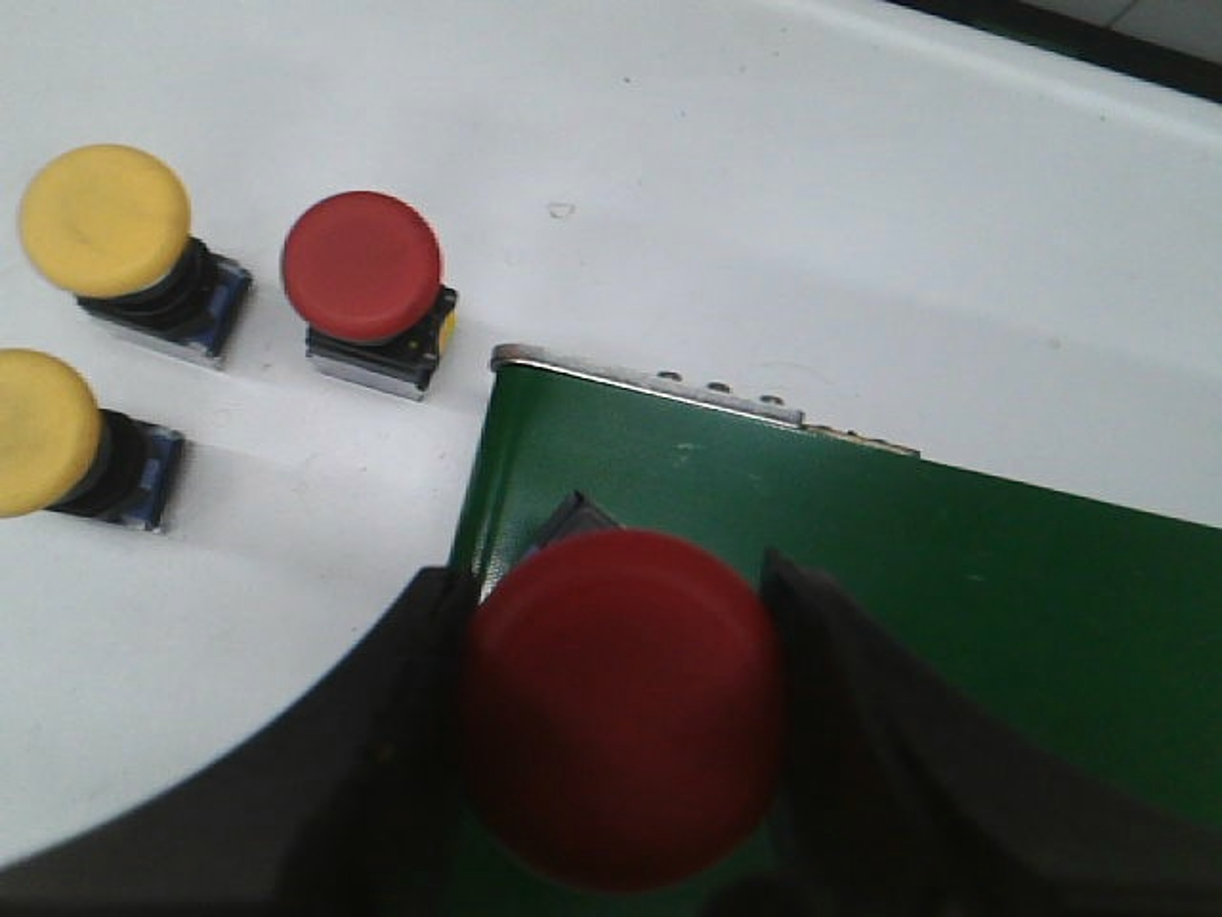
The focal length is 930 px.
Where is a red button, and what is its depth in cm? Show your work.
Position in the image: (363, 256)
Endpoints: (281, 266), (440, 266)
Size in the image = 440 − 281 = 159 px
Actual size ≈ 3.8 cm
Distance = focal length × actual size ÷ size in the image = 930 × 3.8 ÷ 159 = 22.2 cm
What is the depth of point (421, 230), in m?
0.23
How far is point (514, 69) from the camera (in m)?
0.33
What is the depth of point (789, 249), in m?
0.33
